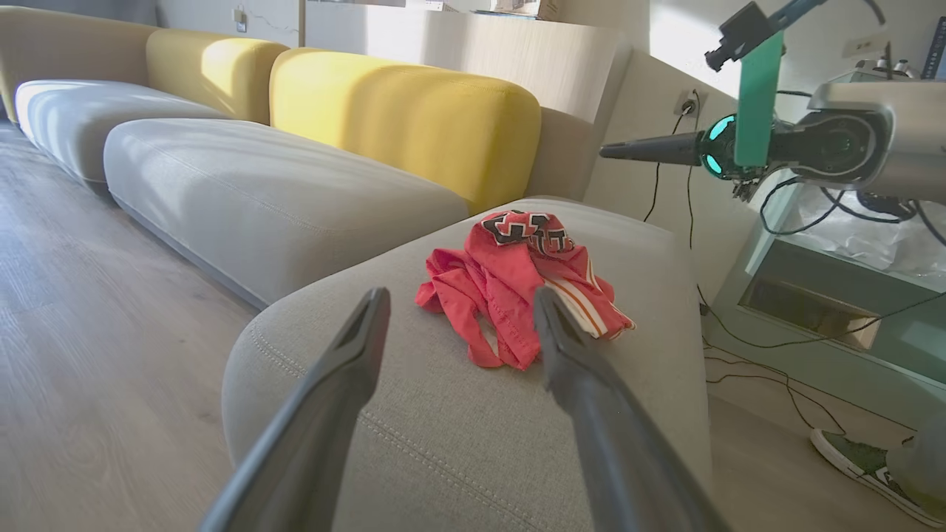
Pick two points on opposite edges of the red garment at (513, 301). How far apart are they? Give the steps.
Real size ≈ 17.9 cm
Opposite edges: (461, 335), (588, 254)
Size in the image = √((588 − 461)² + (335 − 254)²) = 151 px
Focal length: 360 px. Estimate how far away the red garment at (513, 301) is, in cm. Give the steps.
Depth = focal length × real size ÷ size in the image = 360 × 17.9 ÷ 151 = 42.7 cm
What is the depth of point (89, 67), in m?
1.831
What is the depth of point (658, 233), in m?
1.024
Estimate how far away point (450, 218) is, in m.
1.035
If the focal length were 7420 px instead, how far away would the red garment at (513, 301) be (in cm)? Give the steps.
Depth = focal length × real size ÷ size in the image = 7420 × 17.9 ÷ 151 = 879.6 cm
